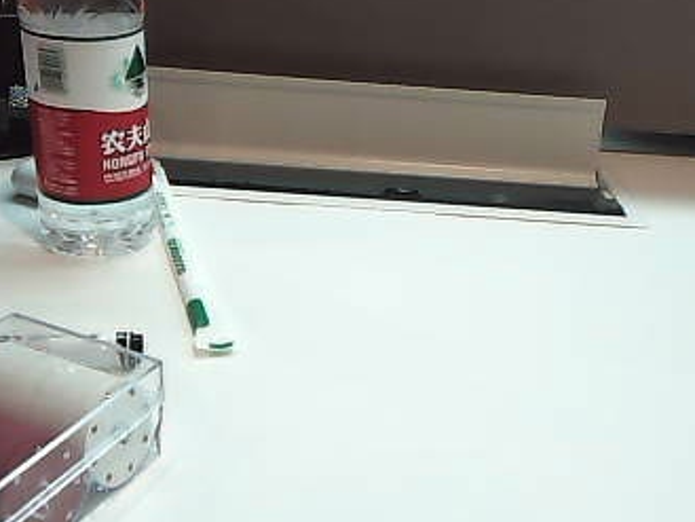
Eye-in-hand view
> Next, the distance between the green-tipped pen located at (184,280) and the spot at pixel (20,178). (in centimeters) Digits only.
16.8
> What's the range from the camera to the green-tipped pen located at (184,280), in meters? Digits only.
0.511
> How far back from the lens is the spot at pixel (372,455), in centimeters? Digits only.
39.0
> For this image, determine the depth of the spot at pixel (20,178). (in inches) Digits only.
24.0
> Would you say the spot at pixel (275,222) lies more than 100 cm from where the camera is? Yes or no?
No
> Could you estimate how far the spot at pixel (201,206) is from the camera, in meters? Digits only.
0.619
